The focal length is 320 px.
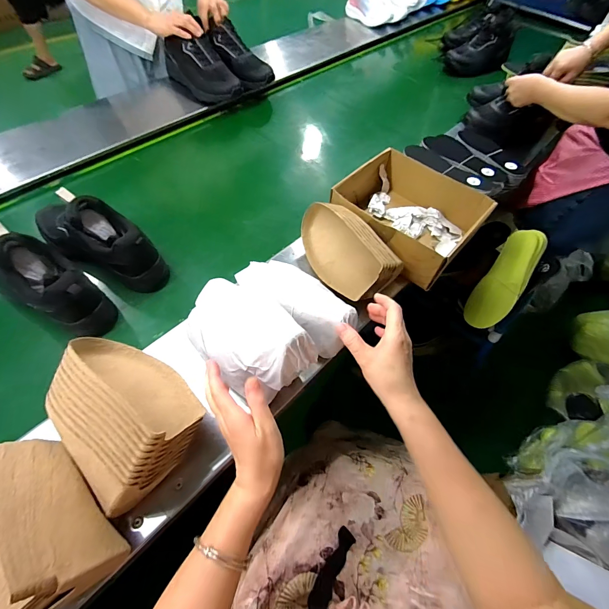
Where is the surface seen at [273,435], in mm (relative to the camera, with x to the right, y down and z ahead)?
(-34, 142, 349)

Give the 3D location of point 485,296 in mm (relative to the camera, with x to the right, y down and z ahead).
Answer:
(485, -22, 862)

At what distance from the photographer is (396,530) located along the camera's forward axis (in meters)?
0.60

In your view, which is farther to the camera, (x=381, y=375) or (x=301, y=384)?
(x=301, y=384)

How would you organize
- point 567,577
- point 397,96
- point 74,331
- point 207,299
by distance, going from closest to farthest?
point 207,299, point 74,331, point 567,577, point 397,96

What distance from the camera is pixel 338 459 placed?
648 mm

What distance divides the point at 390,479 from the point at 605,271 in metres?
1.50

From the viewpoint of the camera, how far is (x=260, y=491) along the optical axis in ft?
1.12

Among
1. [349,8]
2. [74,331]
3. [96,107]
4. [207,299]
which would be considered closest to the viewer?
[207,299]

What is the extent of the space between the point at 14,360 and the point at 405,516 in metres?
0.78

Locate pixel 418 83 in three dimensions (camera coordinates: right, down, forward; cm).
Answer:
(52.8, -102.6, 149.3)

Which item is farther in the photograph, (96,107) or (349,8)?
(349,8)

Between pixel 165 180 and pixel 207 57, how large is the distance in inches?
14.50

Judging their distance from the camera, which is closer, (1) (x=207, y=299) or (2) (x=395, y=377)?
(2) (x=395, y=377)

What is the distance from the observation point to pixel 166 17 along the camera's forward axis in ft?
2.87

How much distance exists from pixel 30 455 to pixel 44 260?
0.33 m

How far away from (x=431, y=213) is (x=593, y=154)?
0.45 m

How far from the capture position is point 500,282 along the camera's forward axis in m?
0.86

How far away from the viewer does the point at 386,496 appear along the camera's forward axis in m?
0.63

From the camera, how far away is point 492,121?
2.933 feet

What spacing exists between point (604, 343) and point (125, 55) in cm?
191.7

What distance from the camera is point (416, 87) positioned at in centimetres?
150.3

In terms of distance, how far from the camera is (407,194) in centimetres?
78.3
